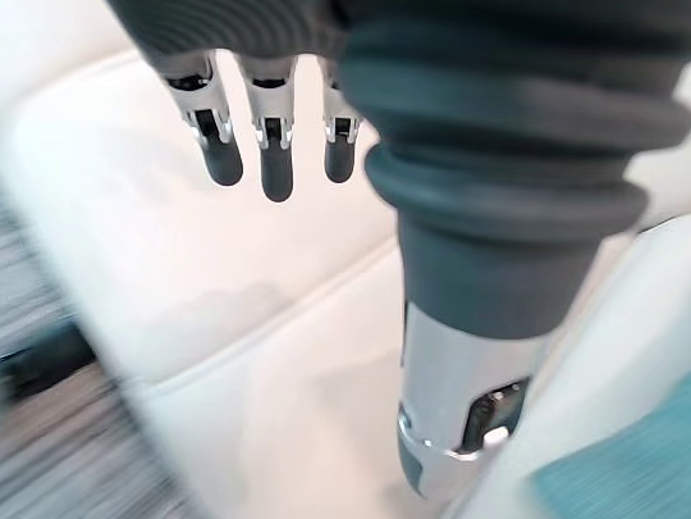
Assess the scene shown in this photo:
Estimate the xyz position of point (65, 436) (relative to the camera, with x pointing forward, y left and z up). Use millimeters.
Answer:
(497, 365, -230)

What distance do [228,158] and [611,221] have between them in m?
0.135

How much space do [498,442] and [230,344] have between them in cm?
18.5

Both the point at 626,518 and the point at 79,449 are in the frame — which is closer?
the point at 626,518

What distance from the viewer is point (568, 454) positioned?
1.011 ft

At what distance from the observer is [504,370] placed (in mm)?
68

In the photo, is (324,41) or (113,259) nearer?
(324,41)

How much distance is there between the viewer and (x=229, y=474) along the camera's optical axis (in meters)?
0.239

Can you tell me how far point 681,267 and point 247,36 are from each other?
1.960 feet

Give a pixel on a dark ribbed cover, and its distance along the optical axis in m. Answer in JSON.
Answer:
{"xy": [517, 112], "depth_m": 0.049}

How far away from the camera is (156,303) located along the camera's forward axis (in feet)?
0.756

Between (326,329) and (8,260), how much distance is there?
56.7 cm

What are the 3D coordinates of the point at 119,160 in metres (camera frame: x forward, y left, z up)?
(0.227, 0.133, 0.058)

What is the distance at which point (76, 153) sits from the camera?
226mm

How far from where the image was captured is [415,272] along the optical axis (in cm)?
6.5

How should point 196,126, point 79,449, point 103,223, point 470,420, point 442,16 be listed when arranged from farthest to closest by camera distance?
point 79,449, point 103,223, point 196,126, point 470,420, point 442,16

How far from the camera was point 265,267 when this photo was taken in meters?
0.245

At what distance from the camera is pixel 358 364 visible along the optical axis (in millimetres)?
261
